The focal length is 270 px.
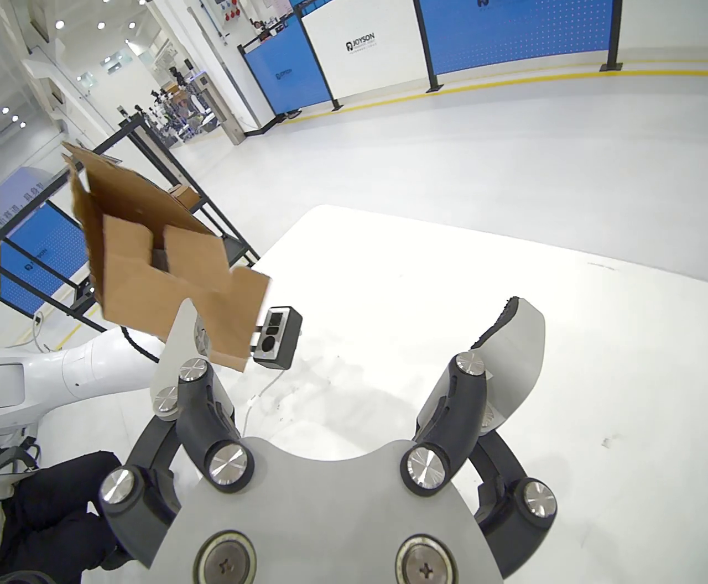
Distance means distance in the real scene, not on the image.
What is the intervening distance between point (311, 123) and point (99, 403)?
3.797 m

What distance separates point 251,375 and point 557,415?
44.9cm

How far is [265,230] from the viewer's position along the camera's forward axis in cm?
225.4

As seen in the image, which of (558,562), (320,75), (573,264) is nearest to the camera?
(558,562)

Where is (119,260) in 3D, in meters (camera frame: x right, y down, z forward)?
(-0.115, -0.015, 0.139)

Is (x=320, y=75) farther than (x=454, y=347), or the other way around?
(x=320, y=75)

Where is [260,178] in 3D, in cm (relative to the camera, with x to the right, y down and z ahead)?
(-89.4, -125.7, 305.1)

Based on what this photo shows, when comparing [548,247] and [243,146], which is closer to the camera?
[548,247]

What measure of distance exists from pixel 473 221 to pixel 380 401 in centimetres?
133.4

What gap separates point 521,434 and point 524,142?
1.986 meters

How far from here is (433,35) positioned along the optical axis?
229.1cm

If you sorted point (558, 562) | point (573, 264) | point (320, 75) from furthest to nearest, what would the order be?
point (320, 75) > point (573, 264) > point (558, 562)

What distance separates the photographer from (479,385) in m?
0.076

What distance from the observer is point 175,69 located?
13.246 feet

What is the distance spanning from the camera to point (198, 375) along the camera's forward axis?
86mm

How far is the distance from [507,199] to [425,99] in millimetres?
1898

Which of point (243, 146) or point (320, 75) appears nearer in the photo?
point (320, 75)

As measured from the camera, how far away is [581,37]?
5.646ft

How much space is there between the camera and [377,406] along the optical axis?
35.7 centimetres

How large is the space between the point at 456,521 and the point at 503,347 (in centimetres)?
5.1

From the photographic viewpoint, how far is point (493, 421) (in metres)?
0.083

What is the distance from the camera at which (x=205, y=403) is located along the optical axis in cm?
7.8

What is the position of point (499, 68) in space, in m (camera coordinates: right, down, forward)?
(1.487, -2.008, 2.229)
